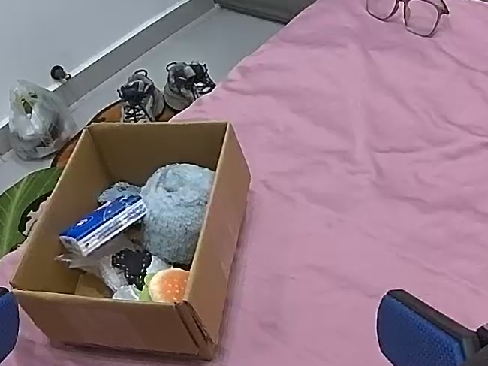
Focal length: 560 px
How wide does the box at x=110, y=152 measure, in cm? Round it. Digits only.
18
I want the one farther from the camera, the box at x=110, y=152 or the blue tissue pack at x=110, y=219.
box
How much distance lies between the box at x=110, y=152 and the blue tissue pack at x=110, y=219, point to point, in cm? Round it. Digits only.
11
